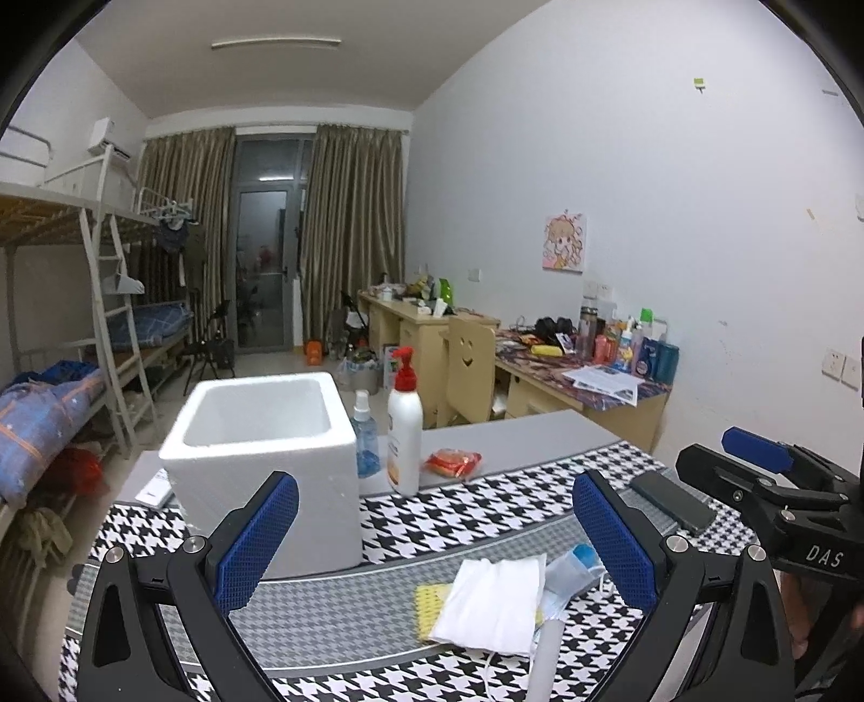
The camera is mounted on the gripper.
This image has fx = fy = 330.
Cropping away the half of the image with the dark phone, which half would be kept, right or left?
A. left
B. right
Answer: A.
If the robot turned its wrist camera as little as possible so that the dark phone ended up dead centre, would it turn left or right?
A. right
B. left
Answer: A.
By the rule that equal-sized things look smaller with distance, which of two equal-sized objects at these positions would seem smallest, the white face mask or the small blue spray bottle at (364, 438)?
A. the small blue spray bottle
B. the white face mask
Answer: A.
